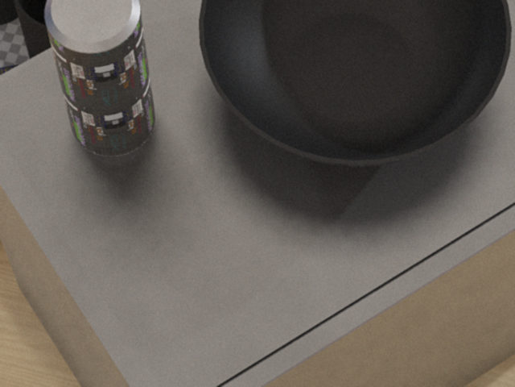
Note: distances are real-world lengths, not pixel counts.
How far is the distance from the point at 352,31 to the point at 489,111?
10.2 cm

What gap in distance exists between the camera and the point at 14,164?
991 millimetres

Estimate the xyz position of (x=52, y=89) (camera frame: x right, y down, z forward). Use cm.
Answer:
(-13.0, -6.6, 101.4)

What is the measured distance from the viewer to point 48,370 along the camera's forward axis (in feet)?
4.11

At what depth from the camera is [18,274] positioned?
122.1 cm

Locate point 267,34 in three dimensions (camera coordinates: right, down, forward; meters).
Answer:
(0.006, -0.101, 1.019)

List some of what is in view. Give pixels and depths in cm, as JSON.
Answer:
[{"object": "can", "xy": [103, 72], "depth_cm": 89.6}]

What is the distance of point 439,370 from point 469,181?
0.699ft

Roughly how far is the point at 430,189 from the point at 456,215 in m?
0.02

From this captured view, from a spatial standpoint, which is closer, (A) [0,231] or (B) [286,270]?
(B) [286,270]

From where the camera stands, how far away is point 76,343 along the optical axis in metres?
1.09

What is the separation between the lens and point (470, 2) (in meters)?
1.00

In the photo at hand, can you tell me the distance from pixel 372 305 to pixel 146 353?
0.14m

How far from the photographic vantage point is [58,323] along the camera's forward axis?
1133mm

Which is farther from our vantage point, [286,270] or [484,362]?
[484,362]

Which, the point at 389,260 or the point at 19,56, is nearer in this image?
the point at 389,260

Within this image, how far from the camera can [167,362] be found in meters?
0.94

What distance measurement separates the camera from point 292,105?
100.2cm
